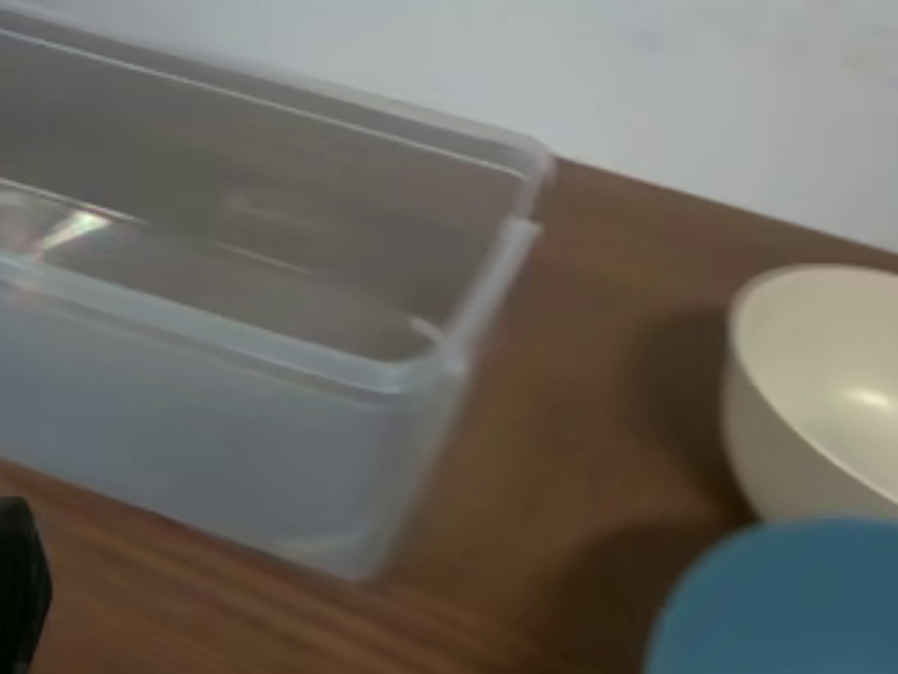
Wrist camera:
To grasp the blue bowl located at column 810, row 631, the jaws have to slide right.
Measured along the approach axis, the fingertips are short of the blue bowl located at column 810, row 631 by 12.5 cm.
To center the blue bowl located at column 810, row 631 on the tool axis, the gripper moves 10.0 cm right and 15.8 cm down.
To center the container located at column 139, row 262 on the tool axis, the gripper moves 17.0 cm left and 13.3 cm down.
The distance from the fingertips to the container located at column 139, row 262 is 38.6 cm.
